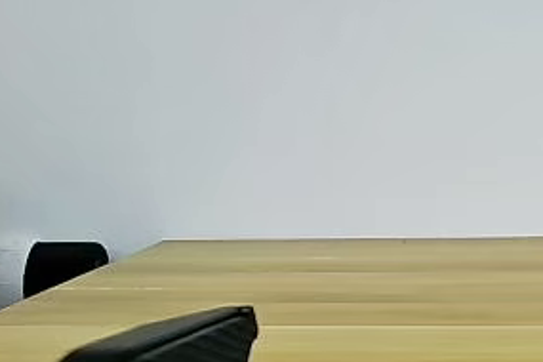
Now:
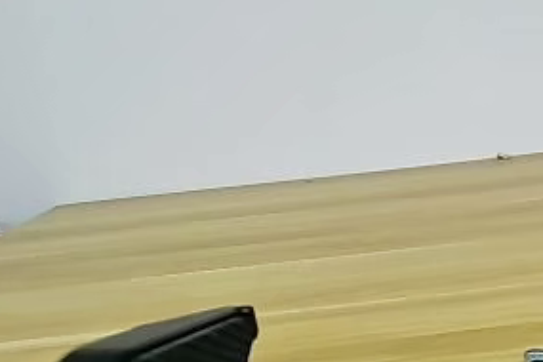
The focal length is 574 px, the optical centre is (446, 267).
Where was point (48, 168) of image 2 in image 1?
[159, 206]
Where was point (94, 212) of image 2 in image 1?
[194, 252]
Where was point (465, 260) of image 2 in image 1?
out of view
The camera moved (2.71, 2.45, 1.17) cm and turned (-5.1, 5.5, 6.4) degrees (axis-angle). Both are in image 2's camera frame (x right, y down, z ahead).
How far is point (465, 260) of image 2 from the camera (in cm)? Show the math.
Match in image 1: out of view, so can't triangulate
Depth by eye ≈ 52.5 cm
